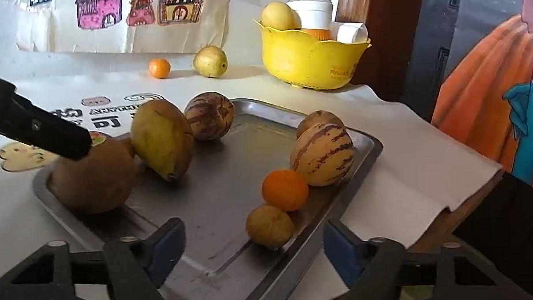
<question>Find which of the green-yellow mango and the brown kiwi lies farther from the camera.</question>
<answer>The green-yellow mango.</answer>
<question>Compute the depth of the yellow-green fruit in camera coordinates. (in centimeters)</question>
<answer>Around 52.4 cm.</answer>
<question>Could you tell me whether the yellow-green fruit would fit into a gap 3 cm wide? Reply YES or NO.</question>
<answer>NO.</answer>
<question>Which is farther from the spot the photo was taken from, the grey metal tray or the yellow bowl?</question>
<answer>The yellow bowl.</answer>
